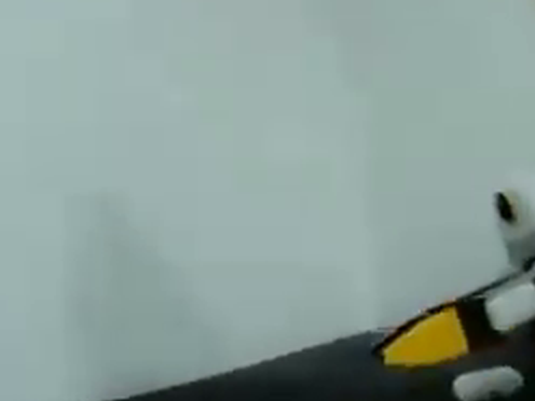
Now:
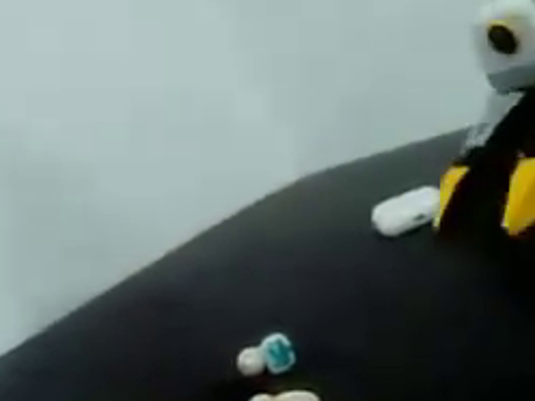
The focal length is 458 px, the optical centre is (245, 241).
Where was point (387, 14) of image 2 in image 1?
[499, 188]
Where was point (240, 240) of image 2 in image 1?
[322, 374]
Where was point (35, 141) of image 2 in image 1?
[154, 227]
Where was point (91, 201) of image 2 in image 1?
[190, 299]
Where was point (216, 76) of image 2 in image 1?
[330, 213]
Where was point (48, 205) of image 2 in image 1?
[150, 290]
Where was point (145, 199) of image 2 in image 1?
[239, 311]
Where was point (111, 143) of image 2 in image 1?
[222, 250]
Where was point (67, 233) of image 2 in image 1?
[160, 321]
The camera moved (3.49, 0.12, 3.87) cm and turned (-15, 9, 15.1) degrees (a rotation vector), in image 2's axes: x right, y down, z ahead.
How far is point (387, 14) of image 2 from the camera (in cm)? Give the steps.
Match in image 1: (499, 188)
Lens distortion: too large to triangulate
Estimated depth ≈ 67.9 cm
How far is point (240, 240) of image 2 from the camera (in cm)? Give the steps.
Match in image 1: (322, 374)
Lens distortion: too large to triangulate
Estimated depth ≈ 55.9 cm
